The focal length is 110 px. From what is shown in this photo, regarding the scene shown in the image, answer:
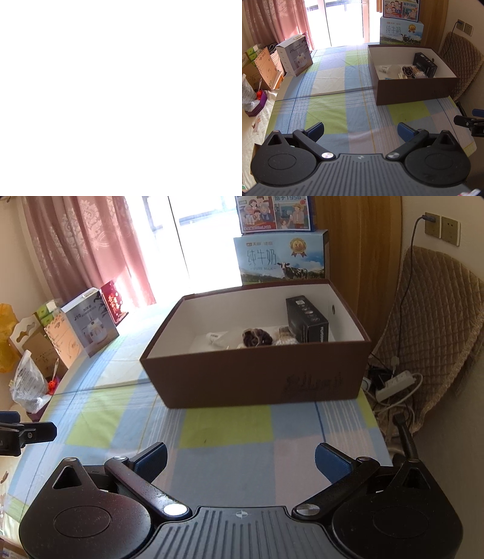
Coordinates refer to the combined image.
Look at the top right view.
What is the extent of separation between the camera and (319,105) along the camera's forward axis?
398mm

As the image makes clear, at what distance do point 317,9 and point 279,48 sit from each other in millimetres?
1251

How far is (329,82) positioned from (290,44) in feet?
0.878

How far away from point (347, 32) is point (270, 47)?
1.163 metres

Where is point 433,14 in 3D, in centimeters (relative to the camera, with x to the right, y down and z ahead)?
(58.4, -65.7, 58.7)

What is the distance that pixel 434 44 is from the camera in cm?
80.4

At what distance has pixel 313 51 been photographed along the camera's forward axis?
0.698 metres

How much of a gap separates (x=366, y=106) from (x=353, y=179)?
0.346 m

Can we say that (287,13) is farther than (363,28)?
No

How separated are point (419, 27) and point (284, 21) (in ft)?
5.135

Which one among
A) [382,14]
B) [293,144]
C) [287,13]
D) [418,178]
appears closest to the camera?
[418,178]

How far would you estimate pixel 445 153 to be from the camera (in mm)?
50

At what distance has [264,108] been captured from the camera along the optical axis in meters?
0.715

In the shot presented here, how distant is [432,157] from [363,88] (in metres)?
0.401

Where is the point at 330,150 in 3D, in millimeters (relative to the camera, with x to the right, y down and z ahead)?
(-87, 155, 286)

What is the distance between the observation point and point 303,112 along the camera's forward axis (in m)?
0.375

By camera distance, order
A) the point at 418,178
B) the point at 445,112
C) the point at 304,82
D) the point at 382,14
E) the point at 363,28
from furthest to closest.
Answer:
the point at 363,28
the point at 382,14
the point at 304,82
the point at 445,112
the point at 418,178

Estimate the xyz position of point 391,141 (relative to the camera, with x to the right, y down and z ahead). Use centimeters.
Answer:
(8.8, 13.1, 29.8)

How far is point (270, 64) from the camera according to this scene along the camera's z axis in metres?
0.991

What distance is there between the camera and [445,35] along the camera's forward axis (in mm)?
647

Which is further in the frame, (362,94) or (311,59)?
(311,59)

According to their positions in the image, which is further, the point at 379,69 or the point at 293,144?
the point at 379,69

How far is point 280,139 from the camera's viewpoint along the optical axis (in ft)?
0.222
